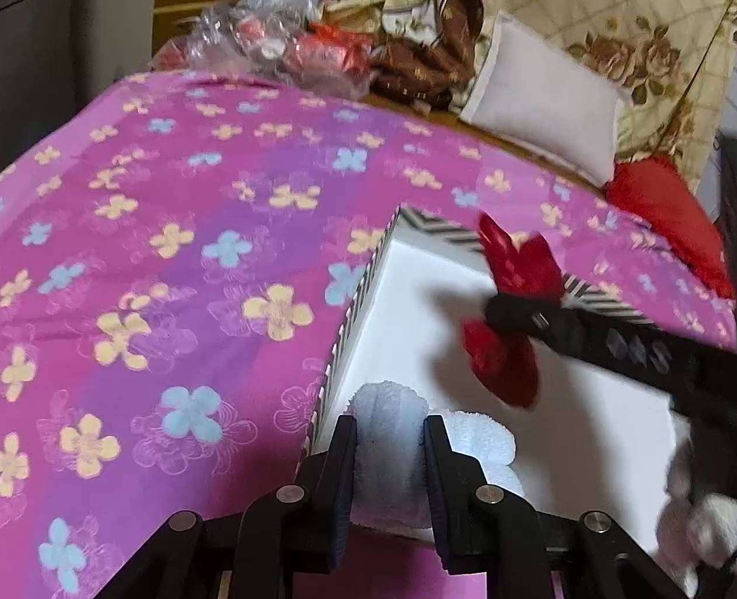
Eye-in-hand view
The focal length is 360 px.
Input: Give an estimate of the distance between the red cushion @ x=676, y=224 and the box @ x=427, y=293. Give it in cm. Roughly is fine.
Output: 68
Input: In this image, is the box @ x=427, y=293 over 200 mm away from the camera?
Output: yes
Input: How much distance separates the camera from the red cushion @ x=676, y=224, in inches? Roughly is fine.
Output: 21
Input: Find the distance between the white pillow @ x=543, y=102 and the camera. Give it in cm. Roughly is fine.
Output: 65
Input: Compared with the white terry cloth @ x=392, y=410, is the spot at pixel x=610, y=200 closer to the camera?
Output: no
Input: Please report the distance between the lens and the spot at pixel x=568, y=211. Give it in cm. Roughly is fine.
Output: 44
